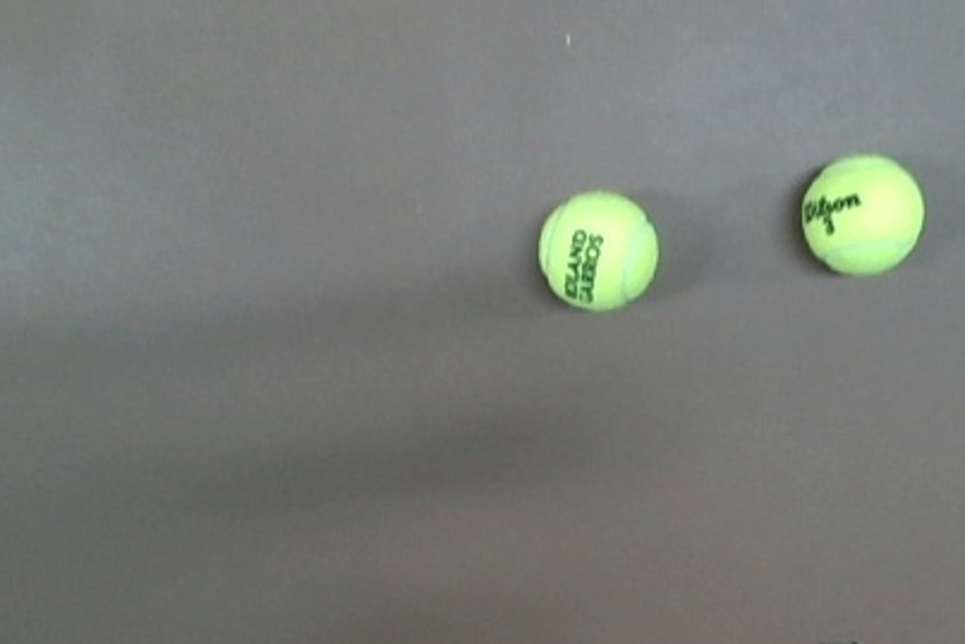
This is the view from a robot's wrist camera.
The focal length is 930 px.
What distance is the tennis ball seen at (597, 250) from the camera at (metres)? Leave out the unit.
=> 0.506
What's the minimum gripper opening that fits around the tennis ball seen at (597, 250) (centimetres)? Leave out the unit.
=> 6.6
